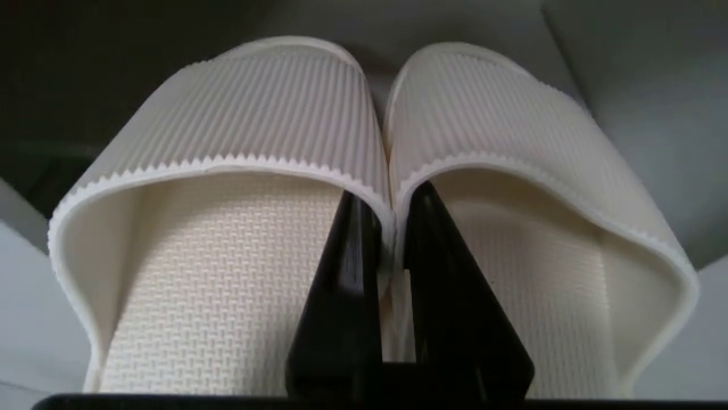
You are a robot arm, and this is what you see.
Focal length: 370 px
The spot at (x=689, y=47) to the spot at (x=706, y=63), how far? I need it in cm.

1.6 cm

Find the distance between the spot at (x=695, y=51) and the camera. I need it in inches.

8.1 in

